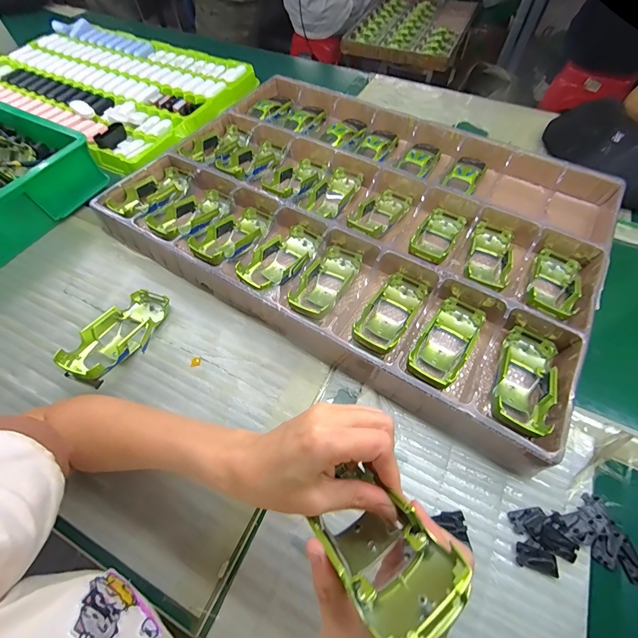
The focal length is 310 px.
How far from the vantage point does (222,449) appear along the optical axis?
0.217 meters

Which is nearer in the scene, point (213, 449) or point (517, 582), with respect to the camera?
point (213, 449)

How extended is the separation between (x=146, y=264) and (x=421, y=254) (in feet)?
1.277

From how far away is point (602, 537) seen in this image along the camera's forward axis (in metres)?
0.278

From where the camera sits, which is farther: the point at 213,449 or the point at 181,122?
the point at 181,122

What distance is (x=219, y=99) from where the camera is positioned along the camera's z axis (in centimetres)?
66.1

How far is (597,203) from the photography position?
0.490 m

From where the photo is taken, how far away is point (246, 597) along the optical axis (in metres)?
0.268

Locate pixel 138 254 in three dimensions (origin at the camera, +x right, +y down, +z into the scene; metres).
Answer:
(-0.270, -0.095, 0.468)

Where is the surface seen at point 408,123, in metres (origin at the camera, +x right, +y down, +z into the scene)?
(0.163, -0.354, 0.567)

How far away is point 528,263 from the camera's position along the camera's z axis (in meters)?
0.416

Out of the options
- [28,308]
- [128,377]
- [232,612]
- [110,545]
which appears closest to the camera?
[232,612]

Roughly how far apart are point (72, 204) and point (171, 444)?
0.482 m

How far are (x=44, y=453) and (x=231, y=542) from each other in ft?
0.567

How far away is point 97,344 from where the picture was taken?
1.222 feet

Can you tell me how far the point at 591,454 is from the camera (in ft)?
1.027

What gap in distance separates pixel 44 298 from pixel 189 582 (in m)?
0.397

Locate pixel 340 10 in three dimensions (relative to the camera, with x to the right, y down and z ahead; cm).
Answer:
(10.6, -151.2, 154.1)

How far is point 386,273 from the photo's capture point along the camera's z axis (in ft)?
1.413

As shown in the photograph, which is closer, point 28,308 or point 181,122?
point 28,308

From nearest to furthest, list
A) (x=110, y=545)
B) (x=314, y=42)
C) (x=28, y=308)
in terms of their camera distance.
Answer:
(x=110, y=545) < (x=28, y=308) < (x=314, y=42)

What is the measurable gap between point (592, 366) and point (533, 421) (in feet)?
1.155

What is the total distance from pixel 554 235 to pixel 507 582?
40.5cm
